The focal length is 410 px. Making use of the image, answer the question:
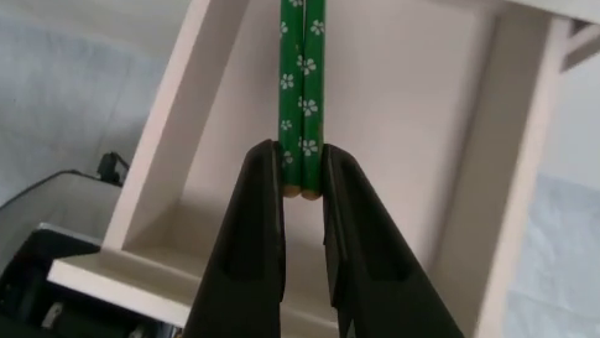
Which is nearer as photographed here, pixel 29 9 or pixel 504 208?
pixel 504 208

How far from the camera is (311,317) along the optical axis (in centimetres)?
39.8

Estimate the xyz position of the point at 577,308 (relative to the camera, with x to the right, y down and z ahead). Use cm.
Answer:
(58.5, 29.6, 89.5)

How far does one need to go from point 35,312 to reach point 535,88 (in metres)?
0.776

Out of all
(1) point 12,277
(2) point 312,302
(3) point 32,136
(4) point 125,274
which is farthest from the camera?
(3) point 32,136

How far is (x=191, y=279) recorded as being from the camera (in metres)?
0.361

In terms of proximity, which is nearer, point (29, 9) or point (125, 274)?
point (125, 274)

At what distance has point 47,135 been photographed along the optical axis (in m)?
0.896

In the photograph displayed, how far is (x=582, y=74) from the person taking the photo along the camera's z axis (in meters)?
0.476

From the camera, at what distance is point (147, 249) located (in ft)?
1.342

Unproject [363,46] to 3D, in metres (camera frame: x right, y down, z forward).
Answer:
(0.082, -0.161, 0.536)

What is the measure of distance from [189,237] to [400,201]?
0.856 feet

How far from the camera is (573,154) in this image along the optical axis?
0.702m

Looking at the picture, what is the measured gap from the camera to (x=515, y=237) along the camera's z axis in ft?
1.211

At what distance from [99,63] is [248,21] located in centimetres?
56.2

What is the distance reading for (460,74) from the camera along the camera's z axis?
1.730 ft

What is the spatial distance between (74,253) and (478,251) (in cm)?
59.0

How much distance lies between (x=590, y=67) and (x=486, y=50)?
11.0cm

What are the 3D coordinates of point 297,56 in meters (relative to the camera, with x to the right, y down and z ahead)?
(-0.001, -0.039, 0.141)

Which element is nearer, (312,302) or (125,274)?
(125,274)

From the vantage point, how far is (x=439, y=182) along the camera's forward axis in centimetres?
50.5

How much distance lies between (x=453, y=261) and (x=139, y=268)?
32.0cm

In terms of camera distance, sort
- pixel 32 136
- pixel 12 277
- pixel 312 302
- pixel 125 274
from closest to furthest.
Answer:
1. pixel 125 274
2. pixel 312 302
3. pixel 12 277
4. pixel 32 136
